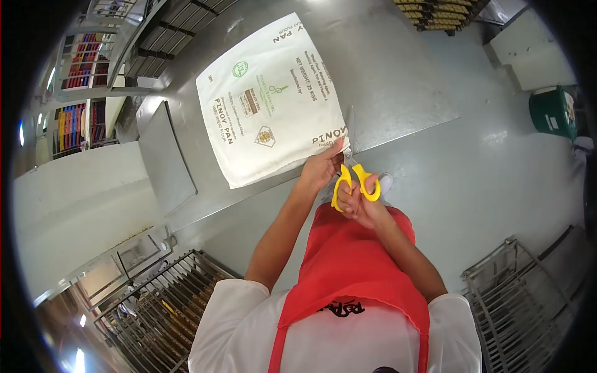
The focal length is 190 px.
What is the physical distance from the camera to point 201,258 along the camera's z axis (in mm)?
2257

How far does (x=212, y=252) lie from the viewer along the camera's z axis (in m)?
2.27

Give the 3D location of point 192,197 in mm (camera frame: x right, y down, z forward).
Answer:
(-474, -2, 677)

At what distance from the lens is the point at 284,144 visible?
1.637 feet

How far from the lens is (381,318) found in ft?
0.65

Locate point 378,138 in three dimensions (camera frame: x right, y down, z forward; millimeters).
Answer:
(174, -147, 437)

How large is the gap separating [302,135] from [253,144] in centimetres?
15.0

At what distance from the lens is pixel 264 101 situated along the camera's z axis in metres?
0.48

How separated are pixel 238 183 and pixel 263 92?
277 mm

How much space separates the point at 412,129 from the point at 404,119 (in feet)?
0.11

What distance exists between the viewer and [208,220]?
74.29 inches

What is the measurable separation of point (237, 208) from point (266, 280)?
4.169 ft

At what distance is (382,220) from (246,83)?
525mm

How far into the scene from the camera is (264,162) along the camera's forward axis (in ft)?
1.73

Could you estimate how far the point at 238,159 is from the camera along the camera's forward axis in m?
0.55

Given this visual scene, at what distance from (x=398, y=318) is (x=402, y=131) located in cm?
40.7

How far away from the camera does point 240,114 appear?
0.51 m

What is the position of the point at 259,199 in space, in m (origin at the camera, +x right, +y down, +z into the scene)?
(-0.371, 0.012, 1.416)
